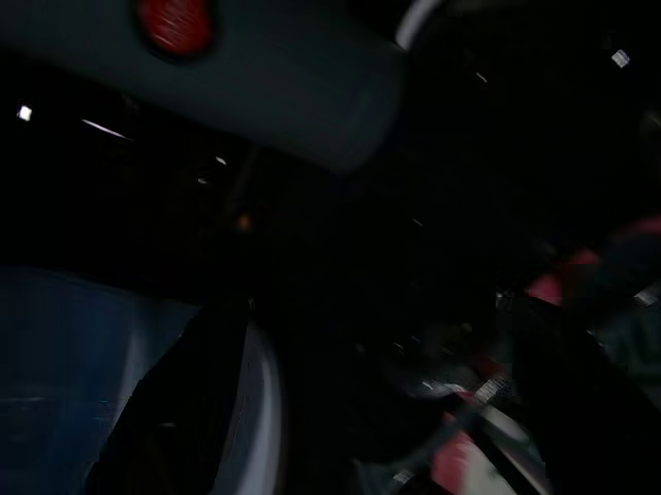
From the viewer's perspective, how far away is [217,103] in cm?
27.9

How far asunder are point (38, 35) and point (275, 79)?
13.2 cm

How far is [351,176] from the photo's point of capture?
1.165ft

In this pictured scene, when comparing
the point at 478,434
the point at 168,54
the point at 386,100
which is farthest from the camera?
the point at 386,100

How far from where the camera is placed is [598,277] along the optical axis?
0.482 ft

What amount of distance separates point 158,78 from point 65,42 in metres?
0.05

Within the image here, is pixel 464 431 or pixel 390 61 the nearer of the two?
pixel 464 431

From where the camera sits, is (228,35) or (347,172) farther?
(347,172)

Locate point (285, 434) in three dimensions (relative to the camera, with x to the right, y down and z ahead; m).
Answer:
(-0.036, 0.143, 0.317)

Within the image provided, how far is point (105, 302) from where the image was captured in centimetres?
36.6

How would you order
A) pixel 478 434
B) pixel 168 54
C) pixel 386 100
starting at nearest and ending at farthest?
pixel 478 434
pixel 168 54
pixel 386 100

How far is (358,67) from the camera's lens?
0.30 m

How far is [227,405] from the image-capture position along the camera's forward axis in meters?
0.09

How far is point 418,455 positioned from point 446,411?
0.03 meters

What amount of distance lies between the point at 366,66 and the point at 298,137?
0.07 metres

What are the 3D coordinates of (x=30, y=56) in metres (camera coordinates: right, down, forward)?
(-0.175, -0.110, 0.243)

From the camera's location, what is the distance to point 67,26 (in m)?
0.23

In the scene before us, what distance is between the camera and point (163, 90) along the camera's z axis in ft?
0.87

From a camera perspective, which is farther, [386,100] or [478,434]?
[386,100]

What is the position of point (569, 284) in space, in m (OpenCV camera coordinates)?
(0.089, 0.014, 0.157)

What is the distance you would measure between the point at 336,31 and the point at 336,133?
70 millimetres

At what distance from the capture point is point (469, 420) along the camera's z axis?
0.17m

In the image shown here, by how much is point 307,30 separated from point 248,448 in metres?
0.31
